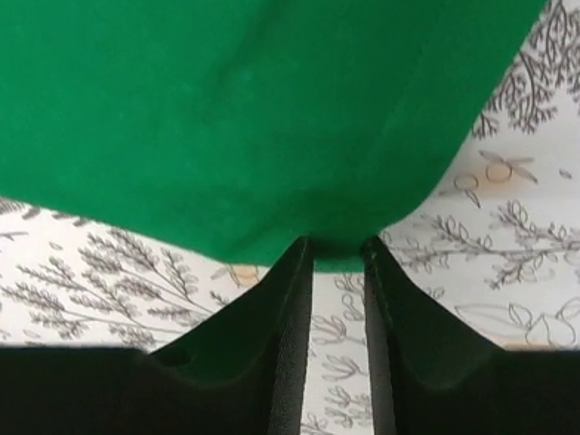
Between the spot at x=431, y=271 and the spot at x=129, y=270, the one that lies farther from the camera is the spot at x=129, y=270.
Taking depth into account, the spot at x=142, y=240 and the spot at x=370, y=270 are 10.3 cm apart.
A string stretched from the spot at x=219, y=70 to the spot at x=193, y=3 would measure 1.8 cm.
The range from the camera to the spot at x=219, y=70 is 14.5 cm.
Seen from the camera, of the spot at x=142, y=240 and the spot at x=444, y=89 the further one is the spot at x=142, y=240.
Straight-line distance, the spot at x=431, y=271 to the spot at x=444, y=89: 6.6 cm.
The camera sees the spot at x=370, y=270 at a depth of 12.0 cm.
Along the camera's viewing axis, the spot at x=193, y=3 is 13.4 cm out.
